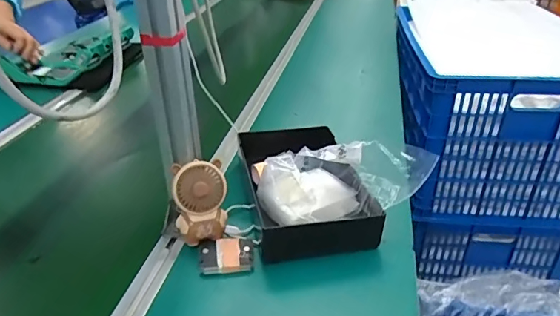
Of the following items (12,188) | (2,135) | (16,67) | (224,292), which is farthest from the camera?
(16,67)

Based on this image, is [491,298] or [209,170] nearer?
[209,170]

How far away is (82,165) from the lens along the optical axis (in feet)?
2.367

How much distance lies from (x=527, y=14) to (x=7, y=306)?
4.844ft

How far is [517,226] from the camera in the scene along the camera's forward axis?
3.699 feet

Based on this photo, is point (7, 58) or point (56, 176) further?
point (7, 58)

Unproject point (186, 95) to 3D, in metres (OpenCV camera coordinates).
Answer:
(-0.117, -0.078, 0.551)

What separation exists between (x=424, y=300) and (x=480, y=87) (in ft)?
1.635

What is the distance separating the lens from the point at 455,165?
1064 millimetres

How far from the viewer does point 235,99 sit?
201.8cm

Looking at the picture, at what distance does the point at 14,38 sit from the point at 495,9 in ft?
4.549

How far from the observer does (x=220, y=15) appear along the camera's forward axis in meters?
1.851

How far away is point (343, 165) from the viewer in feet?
2.121

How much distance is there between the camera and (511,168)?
1.063 meters

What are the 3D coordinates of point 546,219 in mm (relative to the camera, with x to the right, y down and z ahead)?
(677, 157, 1118)

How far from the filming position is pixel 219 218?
57.1 cm

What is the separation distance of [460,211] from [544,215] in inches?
8.24

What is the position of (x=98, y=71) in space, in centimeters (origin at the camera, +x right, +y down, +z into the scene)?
(-46.3, -22.1, 112.5)

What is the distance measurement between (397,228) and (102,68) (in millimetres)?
871

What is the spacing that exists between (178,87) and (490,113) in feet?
2.504

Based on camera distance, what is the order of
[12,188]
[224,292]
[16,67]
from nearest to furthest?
[224,292], [12,188], [16,67]

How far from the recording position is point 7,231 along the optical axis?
63.9 cm

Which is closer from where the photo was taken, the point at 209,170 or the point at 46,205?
the point at 209,170
